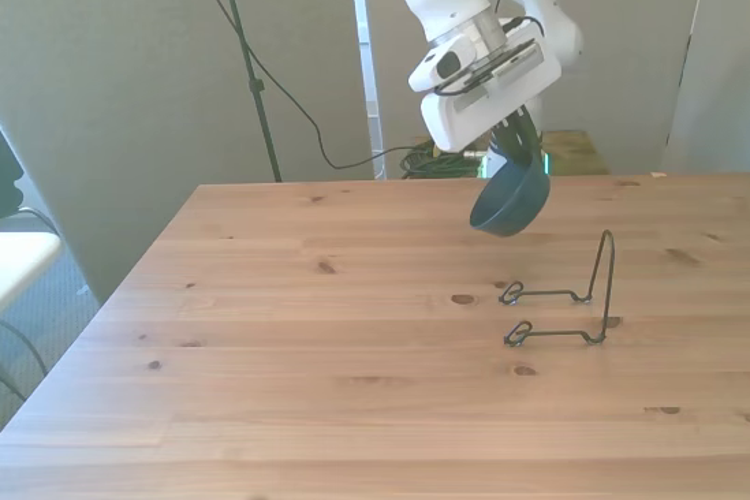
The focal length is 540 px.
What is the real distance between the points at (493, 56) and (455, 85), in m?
0.062
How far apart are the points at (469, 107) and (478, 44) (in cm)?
7.4
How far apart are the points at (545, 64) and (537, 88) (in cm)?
3.2
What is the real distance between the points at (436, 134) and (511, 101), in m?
0.108
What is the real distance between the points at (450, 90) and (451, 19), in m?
0.079
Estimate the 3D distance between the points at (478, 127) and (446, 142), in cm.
4.8
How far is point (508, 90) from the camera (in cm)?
67.4
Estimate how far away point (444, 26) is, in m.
0.619
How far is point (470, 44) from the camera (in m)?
0.621
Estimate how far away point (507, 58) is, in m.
0.670
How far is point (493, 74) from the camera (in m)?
0.666
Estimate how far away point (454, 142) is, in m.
0.646
